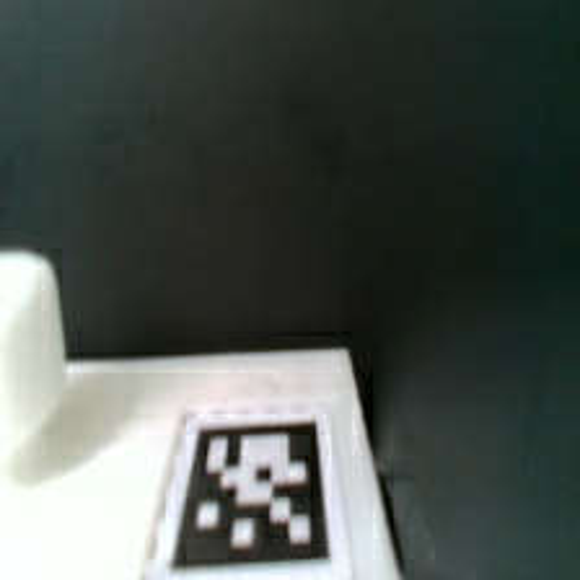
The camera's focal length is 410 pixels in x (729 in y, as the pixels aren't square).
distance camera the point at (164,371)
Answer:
0.083 m
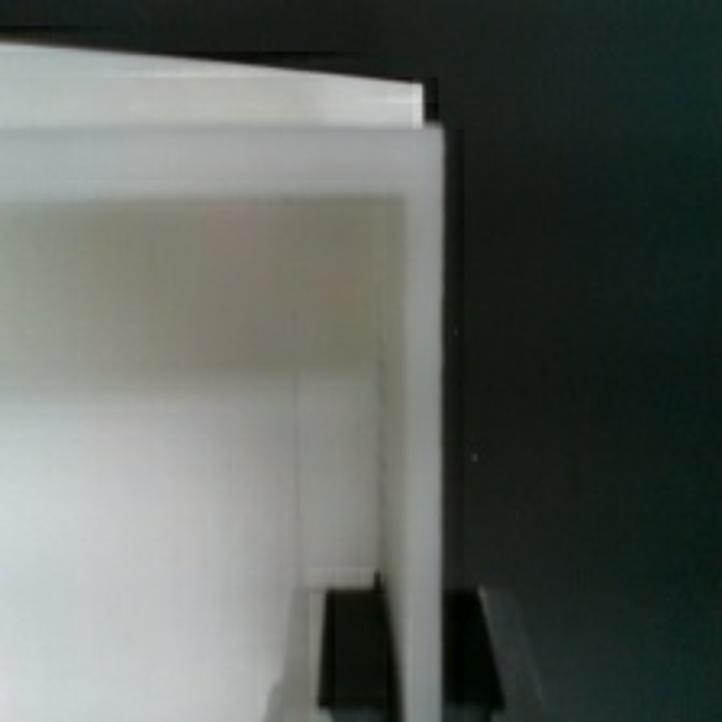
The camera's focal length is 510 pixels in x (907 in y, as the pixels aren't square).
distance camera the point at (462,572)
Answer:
0.204 m
